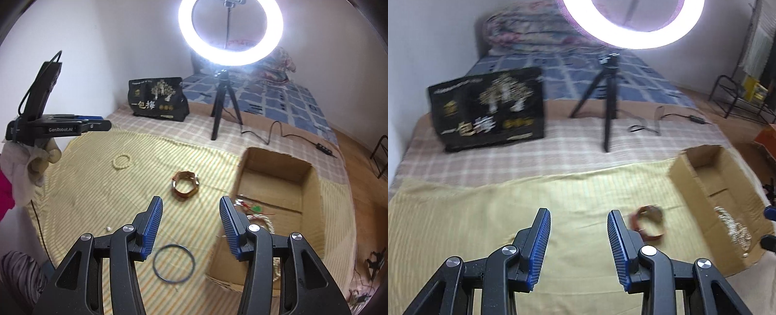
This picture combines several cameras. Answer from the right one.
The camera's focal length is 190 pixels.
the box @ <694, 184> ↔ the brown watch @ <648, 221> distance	10.5 cm
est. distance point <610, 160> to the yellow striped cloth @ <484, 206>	24.9 cm
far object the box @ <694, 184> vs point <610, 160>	point <610, 160>
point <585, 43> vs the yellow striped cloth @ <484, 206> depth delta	68.9 cm
